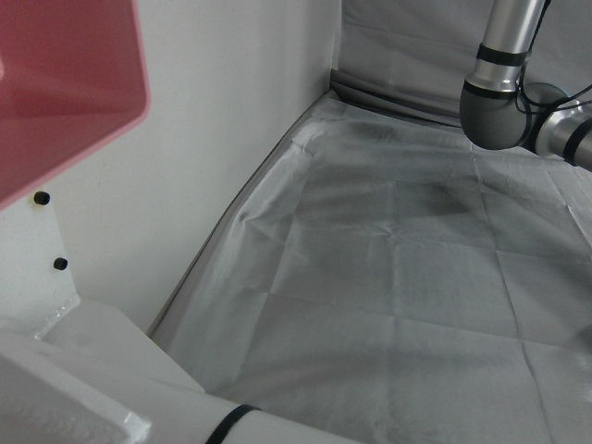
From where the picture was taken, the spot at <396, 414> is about 20 inches away.
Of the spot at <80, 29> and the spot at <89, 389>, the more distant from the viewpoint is the spot at <80, 29>.
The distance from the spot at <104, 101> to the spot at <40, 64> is 2 inches.
